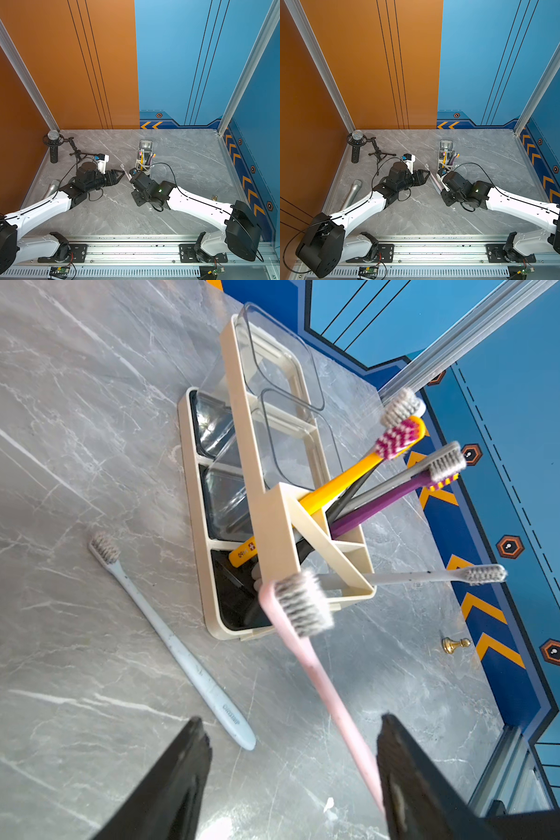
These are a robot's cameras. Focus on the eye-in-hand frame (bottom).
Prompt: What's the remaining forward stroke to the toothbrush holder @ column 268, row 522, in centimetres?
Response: 12.6 centimetres.

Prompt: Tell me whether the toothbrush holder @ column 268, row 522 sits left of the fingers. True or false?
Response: True.

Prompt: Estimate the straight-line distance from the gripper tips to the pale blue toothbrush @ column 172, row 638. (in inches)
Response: 6.2 inches.

